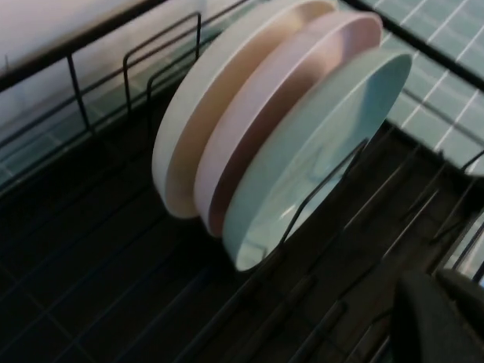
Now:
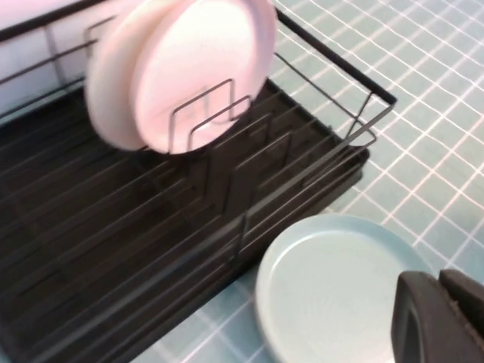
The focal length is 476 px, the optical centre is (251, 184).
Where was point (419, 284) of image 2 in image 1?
on the gripper
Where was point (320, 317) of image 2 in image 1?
out of view
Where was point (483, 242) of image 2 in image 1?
out of view
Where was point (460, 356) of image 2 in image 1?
on the gripper
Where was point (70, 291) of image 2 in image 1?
out of view
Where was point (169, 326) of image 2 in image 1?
out of view
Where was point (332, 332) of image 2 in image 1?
out of view
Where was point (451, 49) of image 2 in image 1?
out of view
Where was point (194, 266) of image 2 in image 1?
out of view
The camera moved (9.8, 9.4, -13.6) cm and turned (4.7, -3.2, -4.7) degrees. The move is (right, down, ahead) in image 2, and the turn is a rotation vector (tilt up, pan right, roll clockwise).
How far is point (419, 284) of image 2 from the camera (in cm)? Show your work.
Match in image 1: it moves with the camera, so can't triangulate
Depth by eye ≈ 10.4 cm
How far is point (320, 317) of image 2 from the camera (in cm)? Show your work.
Match in image 1: out of view, so can't triangulate
Depth by eye ≈ 47.6 cm
